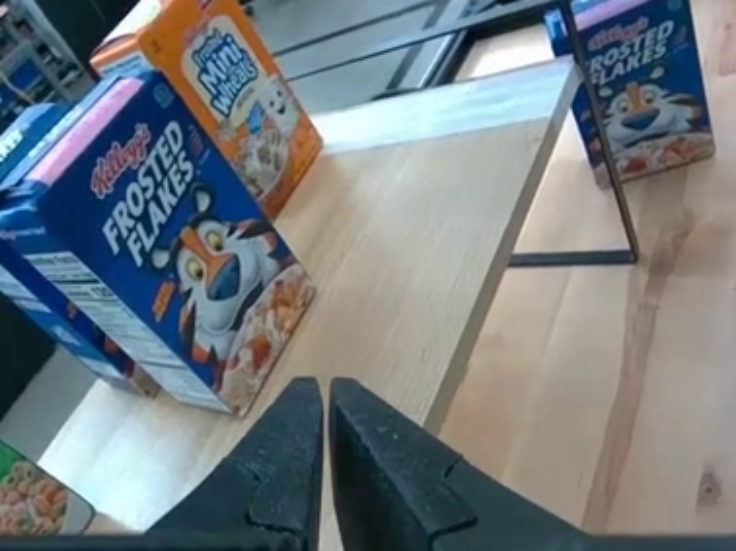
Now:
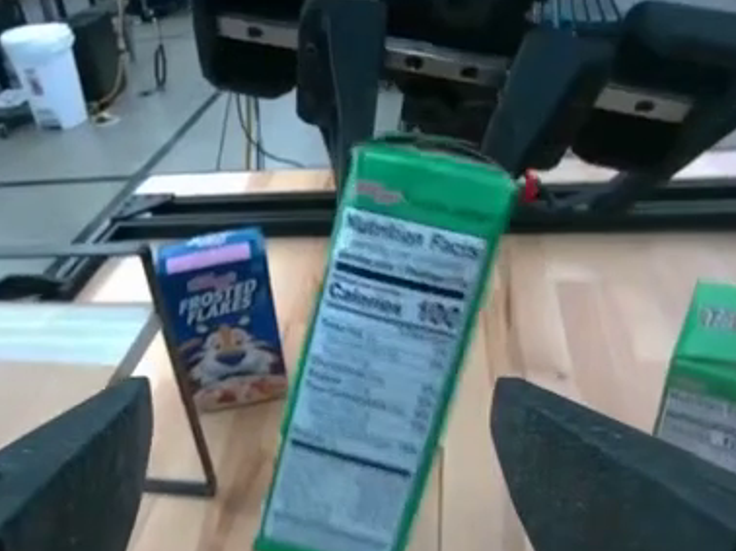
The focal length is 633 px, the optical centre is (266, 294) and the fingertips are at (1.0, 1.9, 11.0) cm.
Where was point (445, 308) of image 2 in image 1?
out of view
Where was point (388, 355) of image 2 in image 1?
out of view
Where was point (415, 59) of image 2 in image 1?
out of view
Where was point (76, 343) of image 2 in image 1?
[500, 108]
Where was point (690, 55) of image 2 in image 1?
out of view
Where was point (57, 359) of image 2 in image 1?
[484, 125]
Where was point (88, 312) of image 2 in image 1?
[502, 79]
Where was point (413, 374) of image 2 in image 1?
out of view
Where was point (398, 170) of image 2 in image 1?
out of view
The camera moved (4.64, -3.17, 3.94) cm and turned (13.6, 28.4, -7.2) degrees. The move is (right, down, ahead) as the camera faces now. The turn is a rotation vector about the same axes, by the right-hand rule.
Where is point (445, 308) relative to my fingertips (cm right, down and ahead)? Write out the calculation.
Same point in image 1: out of view, so can't triangulate
Estimated depth ≈ 15.4 cm
Right of the camera = (x − centre x) × depth ÷ focal length = (445 − 266) × 15.4 ÷ 633 = 4.4 cm
Down from the camera = (y − centre y) × depth ÷ focal length = (308 − 294) × 15.4 ÷ 633 = 0.3 cm
Offset = (right, down, depth) − fingertips = (4.4, 0.3, 15.4) − (1.0, 1.9, 11.0) = (3.4, -1.6, 4.4) cm
Would closing now pinch that exact spot? no
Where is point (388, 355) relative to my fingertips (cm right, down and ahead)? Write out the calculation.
Same point in image 1: out of view, so can't triangulate
Estimated depth ≈ 16.0 cm
Right of the camera = (x − centre x) × depth ÷ focal length = (388 − 266) × 16.0 ÷ 633 = 3.1 cm
Down from the camera = (y − centre y) × depth ÷ focal length = (355 − 294) × 16.0 ÷ 633 = 1.5 cm
Offset = (right, down, depth) − fingertips = (3.1, 1.5, 16.0) − (1.0, 1.9, 11.0) = (2.1, -0.4, 5.0) cm
Would closing now pinch that exact spot? no
